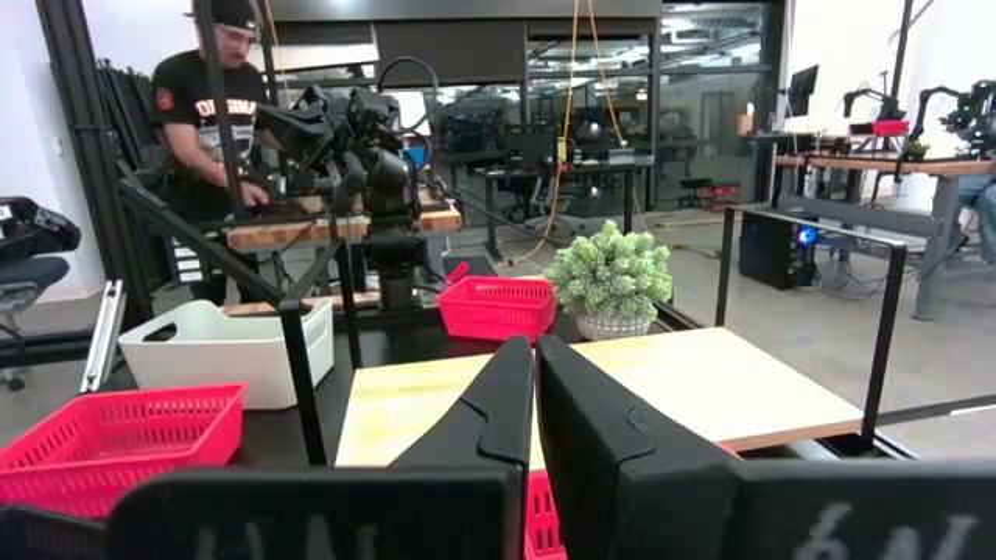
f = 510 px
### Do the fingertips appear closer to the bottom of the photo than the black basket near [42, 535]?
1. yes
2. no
2

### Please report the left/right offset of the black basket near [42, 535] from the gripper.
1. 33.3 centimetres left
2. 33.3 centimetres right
1

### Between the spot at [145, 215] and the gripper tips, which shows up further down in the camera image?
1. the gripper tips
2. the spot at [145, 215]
1

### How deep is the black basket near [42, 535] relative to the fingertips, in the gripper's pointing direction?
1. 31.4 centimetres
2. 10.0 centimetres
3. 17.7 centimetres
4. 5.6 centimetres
3

